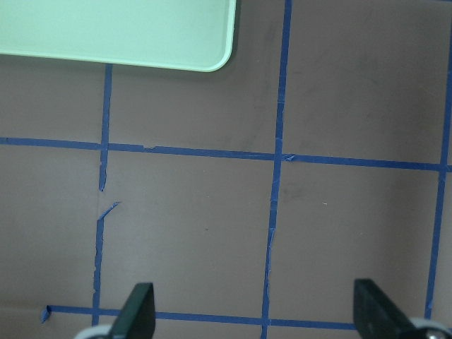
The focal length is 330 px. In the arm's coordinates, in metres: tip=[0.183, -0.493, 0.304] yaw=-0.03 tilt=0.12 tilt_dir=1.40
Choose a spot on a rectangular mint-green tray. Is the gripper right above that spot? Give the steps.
Rectangular mint-green tray: at (179, 34)
Going straight down, the gripper lands at: (234, 215)
Gap right in the picture ≈ -0.070 m
Gap up in the picture ≈ 0.251 m
Picture right, in the arm's axes = (cos(yaw), sin(yaw)) = (cos(-0.03), sin(-0.03)) = (1.000, -0.030)
Picture up, in the arm's axes = (-sin(yaw), cos(yaw)) = (0.030, 1.000)
Move = gap right × picture right + gap up × picture up = -0.070 × (1.000, -0.030) + 0.251 × (0.030, 1.000) = (-0.062, 0.253) m
Target = tip + move = (0.183, -0.493) + (-0.062, 0.253) = (0.121, -0.240) m
Distance to move = √((-0.062)² + 0.253²) = 0.260 m
Lined up (within 0.02 m)? 0.260 ≥ 0.02, so no
